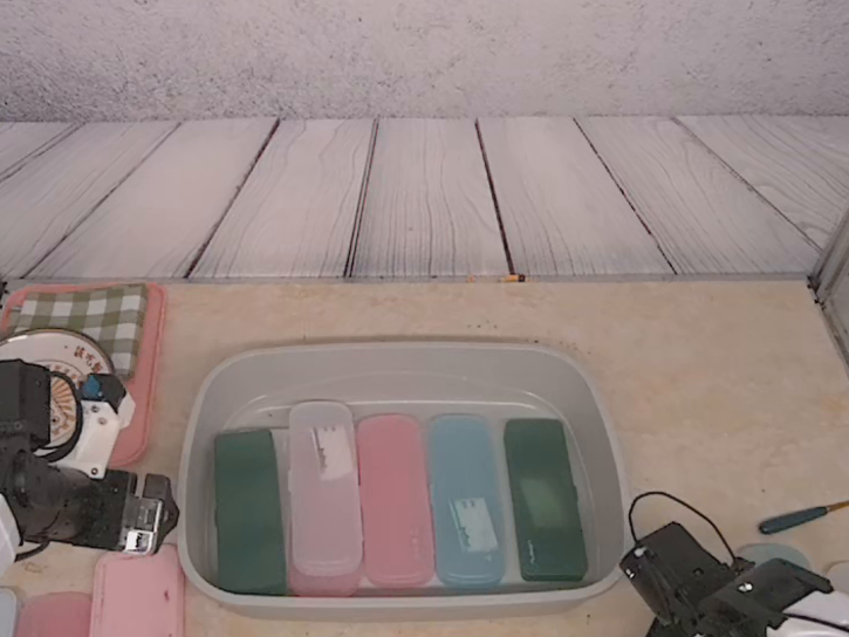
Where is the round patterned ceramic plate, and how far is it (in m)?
(64, 356), 1.121 m
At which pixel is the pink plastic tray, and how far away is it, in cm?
(141, 390), 111.0 cm
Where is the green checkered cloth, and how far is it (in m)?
(109, 314), 1.185 m
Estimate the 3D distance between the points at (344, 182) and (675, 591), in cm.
66.8
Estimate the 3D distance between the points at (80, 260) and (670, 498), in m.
0.85
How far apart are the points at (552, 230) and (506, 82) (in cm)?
24.4
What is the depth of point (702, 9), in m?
0.97
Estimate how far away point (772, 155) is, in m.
1.12
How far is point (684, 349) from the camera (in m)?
1.16
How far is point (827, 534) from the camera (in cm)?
98.1
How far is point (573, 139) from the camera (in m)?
1.10
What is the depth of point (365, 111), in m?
1.07
